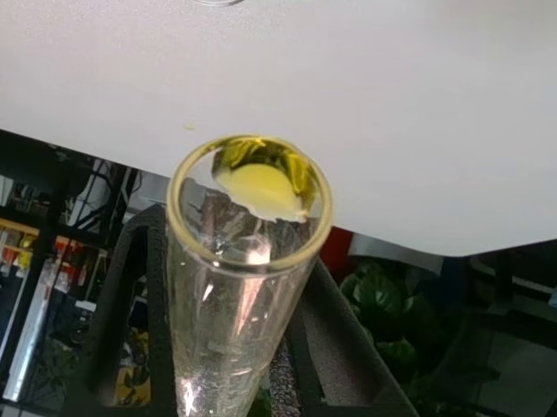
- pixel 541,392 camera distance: 215.4 centimetres.
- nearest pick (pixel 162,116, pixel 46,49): Pixel 46,49.
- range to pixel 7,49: 29.5 centimetres.
